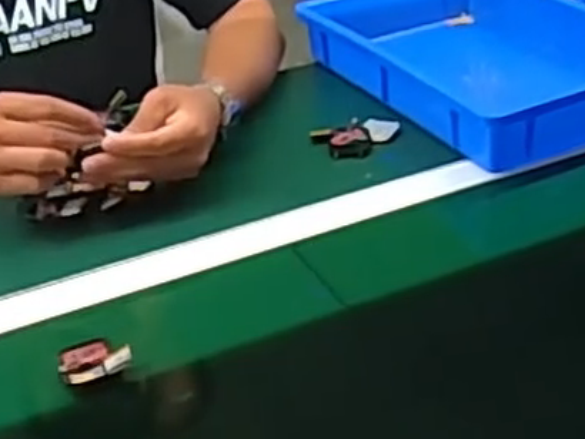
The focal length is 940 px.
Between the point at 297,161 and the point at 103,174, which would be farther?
the point at 297,161

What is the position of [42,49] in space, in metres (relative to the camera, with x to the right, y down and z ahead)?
(-0.255, -0.173, 0.996)

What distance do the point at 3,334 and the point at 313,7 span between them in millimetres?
536

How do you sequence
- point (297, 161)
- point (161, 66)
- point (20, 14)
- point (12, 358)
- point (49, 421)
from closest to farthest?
point (12, 358)
point (297, 161)
point (20, 14)
point (49, 421)
point (161, 66)

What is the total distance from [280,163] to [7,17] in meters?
0.32

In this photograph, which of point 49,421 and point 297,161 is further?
point 49,421

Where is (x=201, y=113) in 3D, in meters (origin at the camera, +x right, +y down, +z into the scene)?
(-0.076, -0.089, 0.813)

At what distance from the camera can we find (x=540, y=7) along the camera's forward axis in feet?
3.48

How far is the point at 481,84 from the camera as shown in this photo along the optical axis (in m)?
1.17

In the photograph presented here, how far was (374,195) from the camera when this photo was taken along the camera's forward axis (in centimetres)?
78.8

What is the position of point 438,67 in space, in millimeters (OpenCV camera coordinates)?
(184, -190, 1190)

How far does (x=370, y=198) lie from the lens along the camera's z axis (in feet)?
2.57

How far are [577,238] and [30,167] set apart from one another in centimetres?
87.3

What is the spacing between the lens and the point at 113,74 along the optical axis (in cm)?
104.5

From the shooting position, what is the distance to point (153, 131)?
76.8 cm

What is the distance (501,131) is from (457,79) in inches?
15.85

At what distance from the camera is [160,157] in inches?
31.19

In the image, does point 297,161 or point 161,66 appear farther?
point 161,66

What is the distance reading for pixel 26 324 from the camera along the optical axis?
2.238 ft

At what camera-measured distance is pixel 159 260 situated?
0.74m

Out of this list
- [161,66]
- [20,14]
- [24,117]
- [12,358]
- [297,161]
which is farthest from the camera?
[161,66]

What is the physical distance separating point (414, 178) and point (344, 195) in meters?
0.07

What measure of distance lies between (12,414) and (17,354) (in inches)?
1.70
